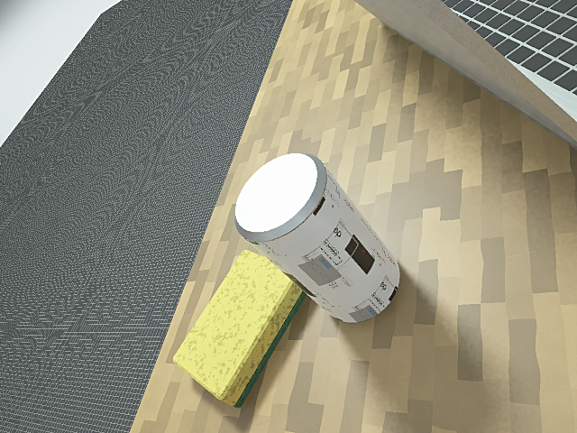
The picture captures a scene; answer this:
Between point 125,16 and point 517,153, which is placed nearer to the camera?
point 517,153

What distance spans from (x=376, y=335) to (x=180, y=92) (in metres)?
2.621

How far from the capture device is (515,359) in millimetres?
262

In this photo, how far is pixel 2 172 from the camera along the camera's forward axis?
3.862 m

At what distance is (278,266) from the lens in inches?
11.25

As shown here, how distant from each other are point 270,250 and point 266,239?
1.1 cm

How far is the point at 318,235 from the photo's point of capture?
0.260 metres

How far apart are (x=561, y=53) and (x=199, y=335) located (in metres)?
0.368

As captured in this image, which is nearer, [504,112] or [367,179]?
[504,112]

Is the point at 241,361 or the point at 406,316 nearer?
the point at 406,316

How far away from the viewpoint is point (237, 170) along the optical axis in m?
0.539

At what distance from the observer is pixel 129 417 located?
1.400 meters

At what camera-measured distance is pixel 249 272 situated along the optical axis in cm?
38.9

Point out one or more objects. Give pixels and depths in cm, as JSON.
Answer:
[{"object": "can", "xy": [317, 237], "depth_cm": 26.0}]

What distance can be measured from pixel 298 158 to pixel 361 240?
6.5 centimetres

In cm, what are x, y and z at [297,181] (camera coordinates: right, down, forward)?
(0.6, -2.0, 26.5)

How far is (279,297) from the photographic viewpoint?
35.5 cm

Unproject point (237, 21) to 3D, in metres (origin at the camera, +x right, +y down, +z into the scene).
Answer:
(-0.323, -1.237, 2.875)
